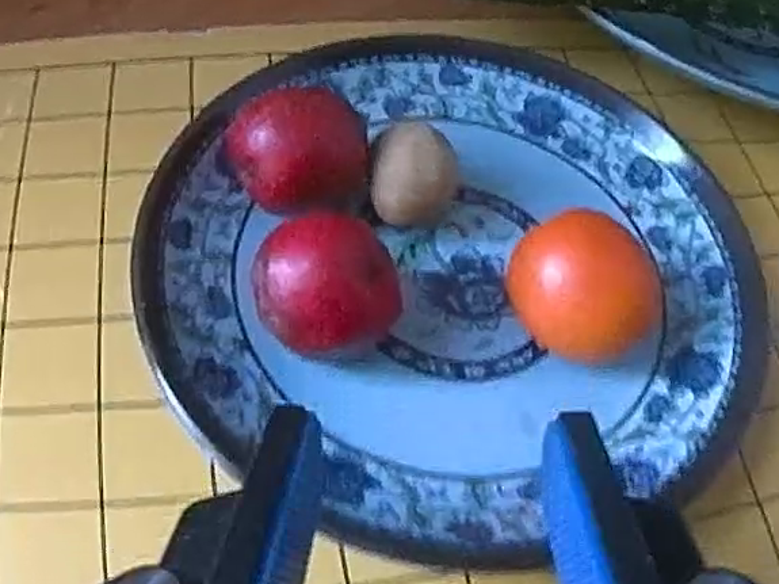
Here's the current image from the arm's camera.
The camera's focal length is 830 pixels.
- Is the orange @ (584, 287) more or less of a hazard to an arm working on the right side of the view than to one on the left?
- more
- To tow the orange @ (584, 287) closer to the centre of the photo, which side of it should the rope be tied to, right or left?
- left
